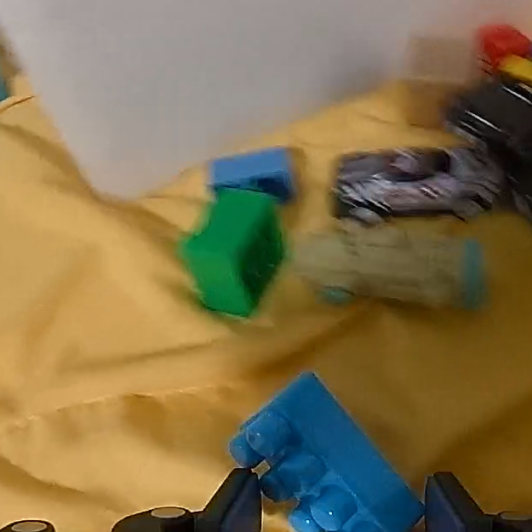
Width-wise, the green brick located at [236, 251] comes in at 3.0 centimetres.
The green brick located at [236, 251] has a depth from the camera of 19.2 centimetres.
